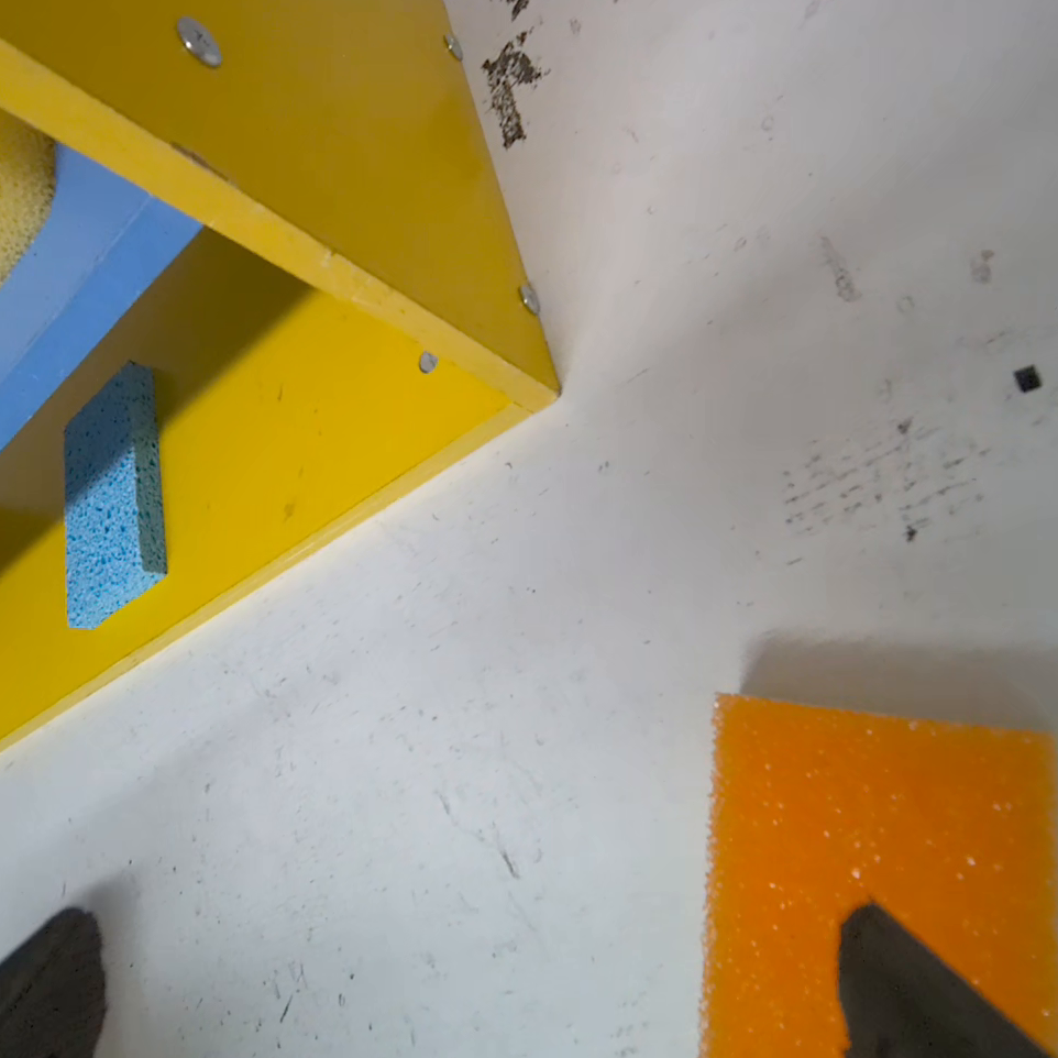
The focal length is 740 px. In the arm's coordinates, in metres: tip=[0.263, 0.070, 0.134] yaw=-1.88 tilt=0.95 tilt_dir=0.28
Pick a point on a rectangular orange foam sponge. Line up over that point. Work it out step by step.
Rectangular orange foam sponge: at (866, 808)
Where the gripper would land: (749, 860)
Gap right in the picture ≈ 0.027 m
Gap up in the picture ≈ 0.012 m
Picture right, in the arm's axes = (cos(yaw), sin(yaw)) = (cos(-1.88), sin(-1.88)) = (-0.304, -0.953)
Picture up, in the arm's axes = (-sin(yaw), cos(yaw)) = (0.953, -0.304)
Move = gap right * picture right + gap up * picture up = 0.027 * (-0.304, -0.953) + 0.012 * (0.953, -0.304) = (0.003, -0.029) m
Target = tip + move = (0.263, 0.070) + (0.003, -0.029) = (0.266, 0.041) m
Distance to move = sqrt(0.003^2 + (-0.029)^2) = 0.029 m
Lined up before the move (within 0.02 m)? 0.029 >= 0.02, so no
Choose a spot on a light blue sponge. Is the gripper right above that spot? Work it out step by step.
Light blue sponge: at (111, 437)
Where the gripper would land: (749, 860)
Gap right in the picture ≈ -0.320 m
Gap up in the picture ≈ 0.174 m
Picture right, in the arm's axes = (cos(yaw), sin(yaw)) = (cos(-1.88), sin(-1.88)) = (-0.304, -0.953)
Picture up, in the arm's axes = (-sin(yaw), cos(yaw)) = (0.953, -0.304)
Move = gap right * picture right + gap up * picture up = -0.320 * (-0.304, -0.953) + 0.174 * (0.953, -0.304) = (0.263, 0.252) m
Target = tip + move = (0.263, 0.070) + (0.263, 0.252) = (0.526, 0.322) m
Distance to move = sqrt(0.263^2 + 0.252^2) = 0.364 m
Lined up (within 0.02 m)? 0.364 >= 0.02, so no
